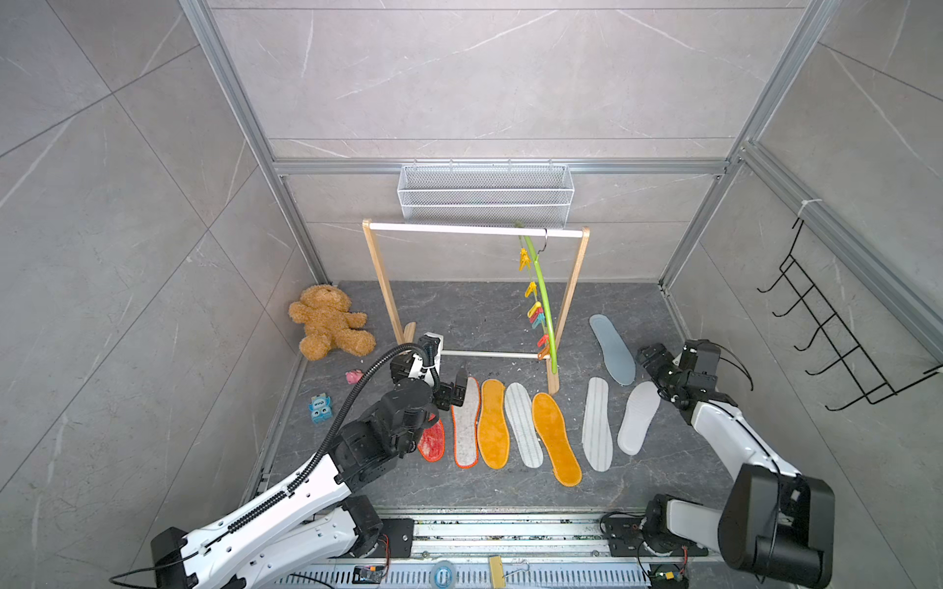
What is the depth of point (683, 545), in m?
0.682
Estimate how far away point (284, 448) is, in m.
0.878
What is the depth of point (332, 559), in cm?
72.2
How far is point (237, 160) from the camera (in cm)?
83.4
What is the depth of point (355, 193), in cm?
101.2
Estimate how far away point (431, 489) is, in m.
0.816
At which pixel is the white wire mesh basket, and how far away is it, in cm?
(523, 202), 95.5 cm
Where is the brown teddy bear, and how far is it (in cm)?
(324, 313), 103.5 cm
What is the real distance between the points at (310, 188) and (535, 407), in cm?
86.2
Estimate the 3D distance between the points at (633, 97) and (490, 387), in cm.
78.7
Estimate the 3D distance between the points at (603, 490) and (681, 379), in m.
0.315
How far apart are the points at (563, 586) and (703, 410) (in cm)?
44.4
